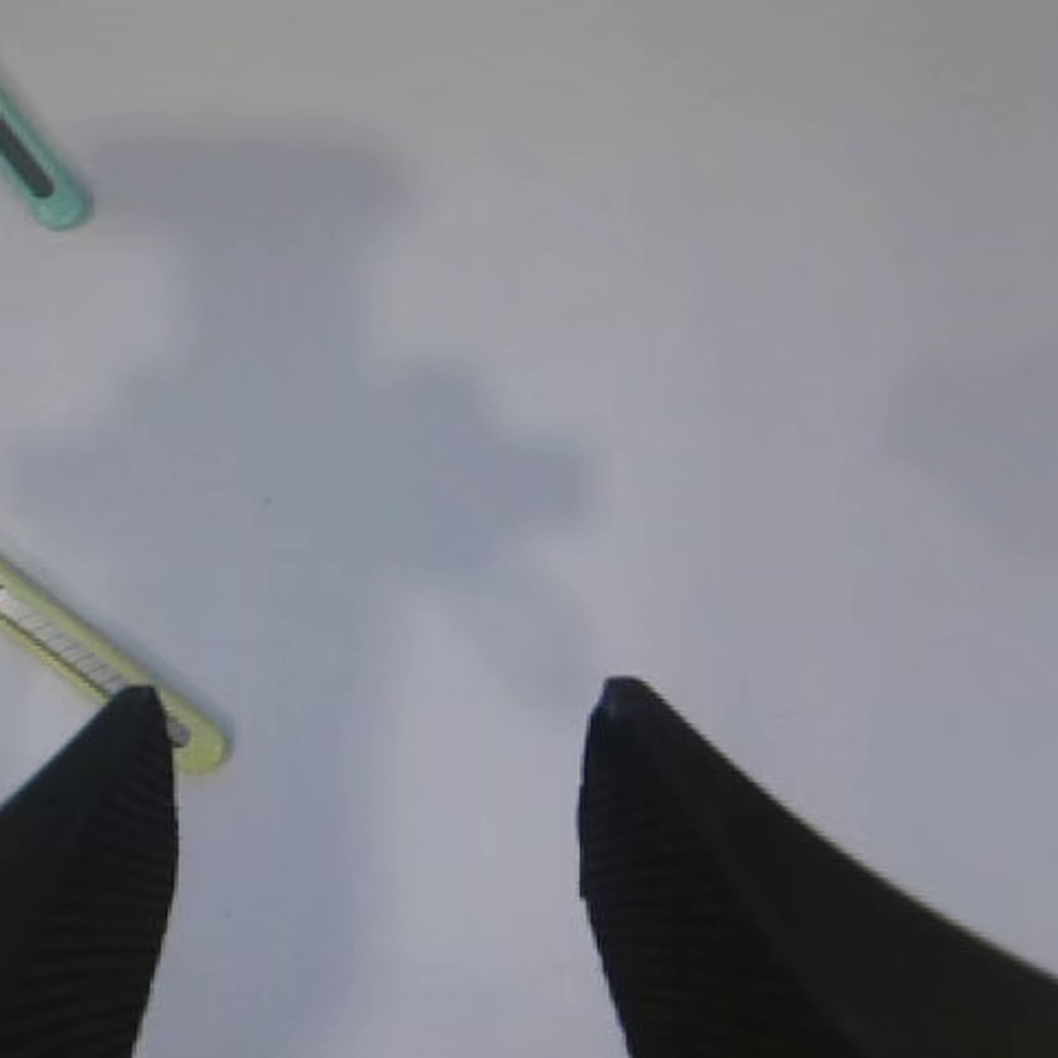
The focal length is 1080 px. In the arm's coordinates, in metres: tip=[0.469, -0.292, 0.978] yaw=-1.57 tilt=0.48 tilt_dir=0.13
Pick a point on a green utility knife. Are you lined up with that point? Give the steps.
Green utility knife: pixel (56, 199)
Where the gripper would land: (404, 605)
Offset right in the image ≈ -0.104 m
Offset up in the image ≈ 0.123 m
Image right, in the arm's axes = (cos(yaw), sin(yaw)) = (cos(-1.57), sin(-1.57)) = (0.001, -1.000)
Image up, in the arm's axes = (-sin(yaw), cos(yaw)) = (1.000, 0.001)
Move = offset right · image right + offset up · image up = -0.104 · (0.001, -1.000) + 0.123 · (1.000, 0.001) = (0.123, 0.104) m
Target = tip + move = (0.469, -0.292) + (0.123, 0.104) = (0.592, -0.188) m
Distance to move = √(0.123² + 0.104²) = 0.161 m
Lined up (within 0.02 m)? 0.161 ≥ 0.02, so no
